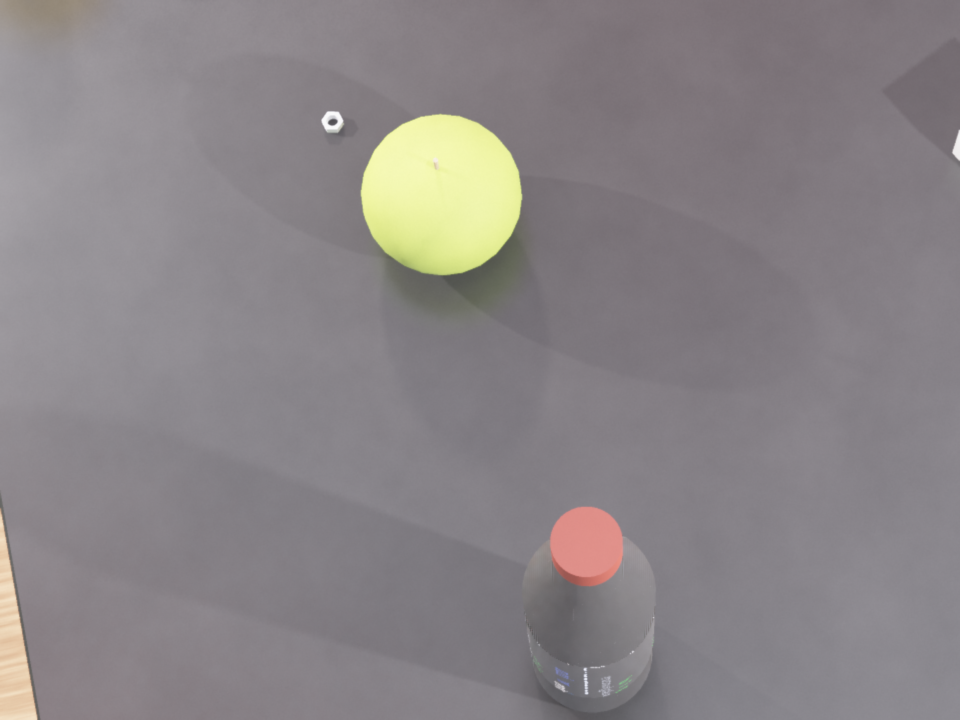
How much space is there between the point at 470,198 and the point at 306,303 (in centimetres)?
11.7

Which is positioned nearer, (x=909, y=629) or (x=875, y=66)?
(x=909, y=629)

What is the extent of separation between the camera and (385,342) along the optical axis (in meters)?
1.375

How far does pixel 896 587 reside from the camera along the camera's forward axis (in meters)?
1.322

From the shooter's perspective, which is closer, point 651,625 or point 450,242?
point 651,625

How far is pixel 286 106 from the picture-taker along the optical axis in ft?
4.652

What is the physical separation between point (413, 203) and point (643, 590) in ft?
0.841

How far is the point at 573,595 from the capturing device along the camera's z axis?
1133mm

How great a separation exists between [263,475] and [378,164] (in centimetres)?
16.9

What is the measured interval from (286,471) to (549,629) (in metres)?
0.233

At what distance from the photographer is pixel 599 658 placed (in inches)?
46.61

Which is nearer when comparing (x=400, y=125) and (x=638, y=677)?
(x=638, y=677)

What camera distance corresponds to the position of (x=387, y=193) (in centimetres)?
132.8

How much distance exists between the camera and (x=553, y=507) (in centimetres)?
134.3

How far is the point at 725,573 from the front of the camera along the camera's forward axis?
4.359 feet

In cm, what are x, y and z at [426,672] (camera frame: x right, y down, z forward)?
(-2.7, 15.6, 132.1)

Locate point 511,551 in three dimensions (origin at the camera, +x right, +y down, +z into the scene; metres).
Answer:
(0.016, 0.097, 1.338)
